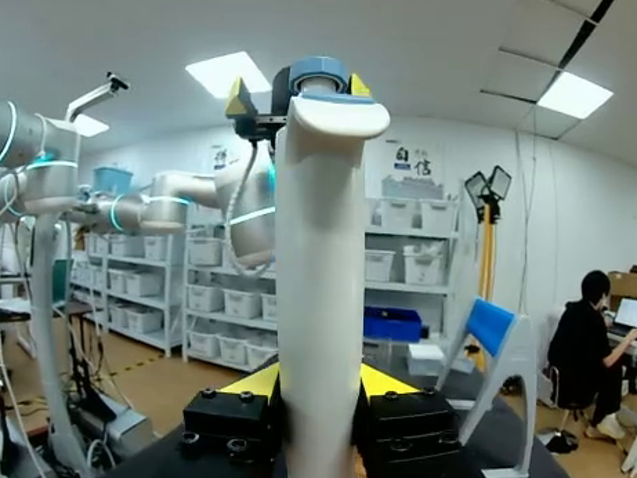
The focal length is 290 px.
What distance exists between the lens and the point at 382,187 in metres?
2.720

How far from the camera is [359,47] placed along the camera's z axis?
5.944 ft

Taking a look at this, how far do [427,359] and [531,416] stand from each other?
0.521m

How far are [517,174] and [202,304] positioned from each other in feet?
10.880

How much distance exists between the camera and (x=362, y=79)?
2.237m

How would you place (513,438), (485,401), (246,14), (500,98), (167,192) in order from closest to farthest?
(485,401), (513,438), (167,192), (246,14), (500,98)

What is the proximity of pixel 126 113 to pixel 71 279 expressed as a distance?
2503 mm

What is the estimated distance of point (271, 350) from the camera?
7.282ft

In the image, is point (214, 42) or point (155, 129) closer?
point (214, 42)

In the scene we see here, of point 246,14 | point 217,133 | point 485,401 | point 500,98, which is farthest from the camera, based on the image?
point 217,133

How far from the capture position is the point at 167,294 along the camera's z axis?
2.524 meters

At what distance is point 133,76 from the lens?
6.643 feet

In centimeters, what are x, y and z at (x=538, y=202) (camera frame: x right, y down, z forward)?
(224.0, -42.2, 235.6)

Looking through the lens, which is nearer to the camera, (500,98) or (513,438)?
(513,438)

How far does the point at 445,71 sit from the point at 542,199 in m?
1.646

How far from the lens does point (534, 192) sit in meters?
2.376

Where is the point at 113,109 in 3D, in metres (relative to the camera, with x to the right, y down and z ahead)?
(-2.400, -1.580, 2.576)

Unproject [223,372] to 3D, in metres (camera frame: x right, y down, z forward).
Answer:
(-0.871, 1.193, 2.346)

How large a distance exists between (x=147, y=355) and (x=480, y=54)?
3.910 m

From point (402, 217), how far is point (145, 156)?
3.466 metres

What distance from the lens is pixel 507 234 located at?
238.4 centimetres

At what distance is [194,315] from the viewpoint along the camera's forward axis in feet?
8.744

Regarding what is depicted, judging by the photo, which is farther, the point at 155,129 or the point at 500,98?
the point at 155,129
